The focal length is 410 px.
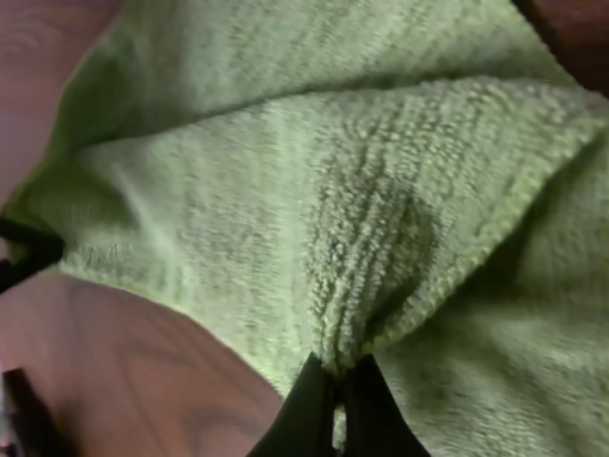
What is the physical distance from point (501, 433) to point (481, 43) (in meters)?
0.090

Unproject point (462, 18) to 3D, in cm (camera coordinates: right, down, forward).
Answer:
(3.9, -5.1, 9.7)

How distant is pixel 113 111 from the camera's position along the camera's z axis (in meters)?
0.225

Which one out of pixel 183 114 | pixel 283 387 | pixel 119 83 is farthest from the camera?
pixel 119 83

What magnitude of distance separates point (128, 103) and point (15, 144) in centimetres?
34.5

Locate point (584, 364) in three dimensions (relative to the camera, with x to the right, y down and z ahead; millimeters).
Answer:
(56, 27, 77)

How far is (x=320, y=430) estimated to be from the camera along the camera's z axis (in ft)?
0.192

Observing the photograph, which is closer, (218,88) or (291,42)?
(291,42)

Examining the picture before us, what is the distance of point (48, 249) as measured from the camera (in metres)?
0.231

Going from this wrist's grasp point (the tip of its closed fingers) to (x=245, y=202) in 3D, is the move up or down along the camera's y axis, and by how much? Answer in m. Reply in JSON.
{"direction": "up", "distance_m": 0.044}

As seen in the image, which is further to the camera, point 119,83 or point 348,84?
point 119,83

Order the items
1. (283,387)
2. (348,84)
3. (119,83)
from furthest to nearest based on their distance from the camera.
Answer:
(119,83), (283,387), (348,84)

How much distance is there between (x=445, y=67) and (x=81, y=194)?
20.1cm

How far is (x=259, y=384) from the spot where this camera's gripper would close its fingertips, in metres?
0.084

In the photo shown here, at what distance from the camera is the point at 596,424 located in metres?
0.076

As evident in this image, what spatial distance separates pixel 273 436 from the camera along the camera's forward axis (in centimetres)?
5.7

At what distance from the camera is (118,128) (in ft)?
0.739

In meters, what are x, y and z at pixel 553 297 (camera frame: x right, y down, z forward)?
(0.052, 0.014, 0.082)

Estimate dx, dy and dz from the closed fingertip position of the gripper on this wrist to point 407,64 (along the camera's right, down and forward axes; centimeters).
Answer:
(2.1, -7.9, 1.5)

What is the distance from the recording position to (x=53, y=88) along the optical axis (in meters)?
0.351

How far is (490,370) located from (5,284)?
0.230 metres

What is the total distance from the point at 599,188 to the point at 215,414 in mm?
184

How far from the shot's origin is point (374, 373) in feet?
0.250

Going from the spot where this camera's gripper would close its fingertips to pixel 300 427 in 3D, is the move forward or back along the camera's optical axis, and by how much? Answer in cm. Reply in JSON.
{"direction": "back", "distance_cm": 3.6}

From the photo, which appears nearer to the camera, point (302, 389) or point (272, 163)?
point (302, 389)

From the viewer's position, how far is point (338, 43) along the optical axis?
0.409 feet

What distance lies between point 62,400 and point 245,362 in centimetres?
32.8
